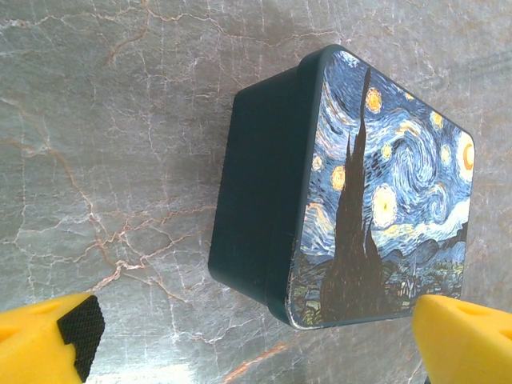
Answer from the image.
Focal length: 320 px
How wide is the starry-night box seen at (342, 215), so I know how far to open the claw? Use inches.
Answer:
4.9 in.
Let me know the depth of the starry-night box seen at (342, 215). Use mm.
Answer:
146 mm.
